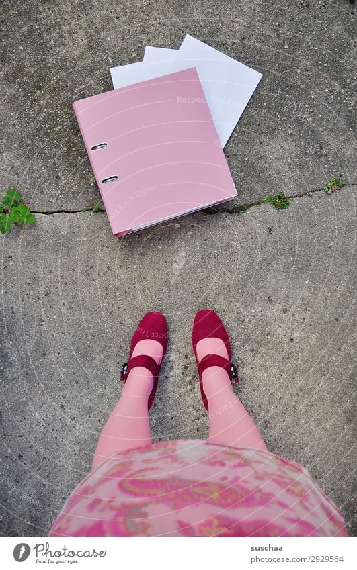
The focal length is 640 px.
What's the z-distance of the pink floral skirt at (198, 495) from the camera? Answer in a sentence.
Along the camera's viewing axis, the pink floral skirt at (198, 495) is 105.5 cm out.
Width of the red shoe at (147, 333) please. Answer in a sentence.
The red shoe at (147, 333) measures 7.9 cm across.
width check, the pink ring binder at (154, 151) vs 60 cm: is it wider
no
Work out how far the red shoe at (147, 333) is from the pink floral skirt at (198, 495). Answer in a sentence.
The red shoe at (147, 333) and the pink floral skirt at (198, 495) sit about 44.6 cm from each other.
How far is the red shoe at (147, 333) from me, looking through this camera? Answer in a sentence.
From where the picture was taken, the red shoe at (147, 333) is about 141.7 cm away.
